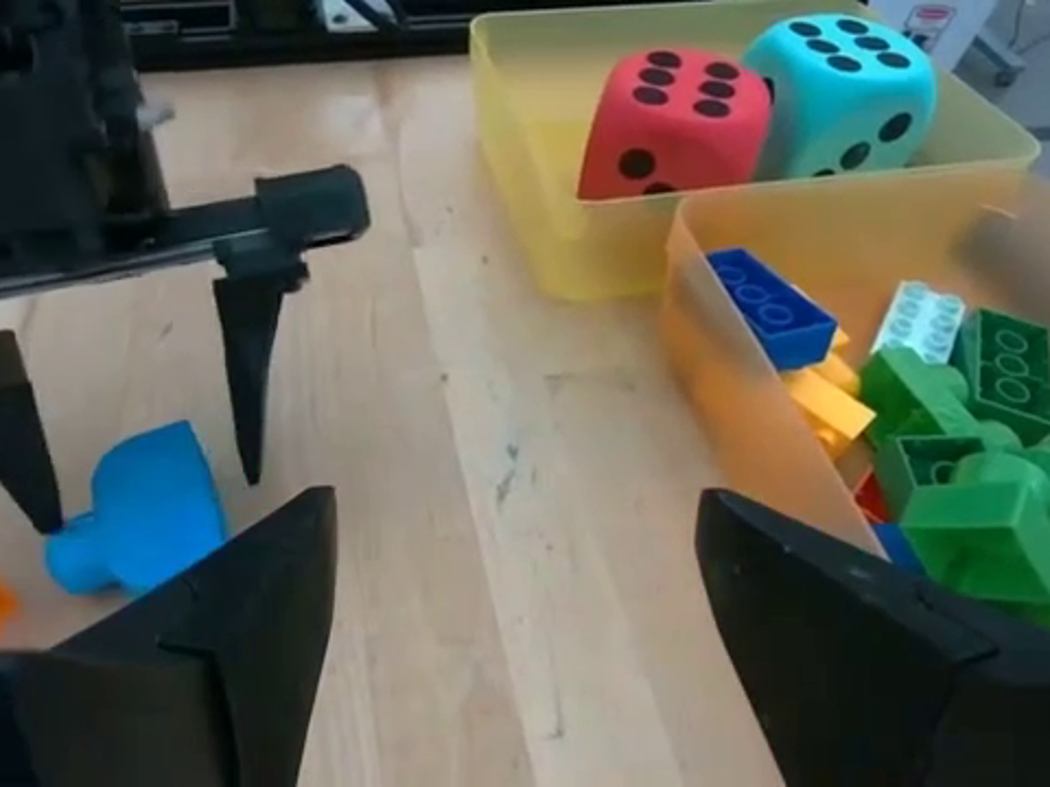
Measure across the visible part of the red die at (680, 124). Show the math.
True span ≈ 8.0 cm
Edge pixels: (593, 124), (768, 124)
Apparent span = 768 − 593 = 175 px
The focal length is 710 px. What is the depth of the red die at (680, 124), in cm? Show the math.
Depth = focal length × true span / apparent span = 710 × 8.0 / 175 = 32.5 cm
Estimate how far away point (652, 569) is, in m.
0.27
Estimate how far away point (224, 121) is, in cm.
45.0
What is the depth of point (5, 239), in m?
0.20
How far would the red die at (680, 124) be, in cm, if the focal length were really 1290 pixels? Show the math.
Depth = focal length × true span / apparent span = 1290 × 8.0 / 175 = 59.0 cm
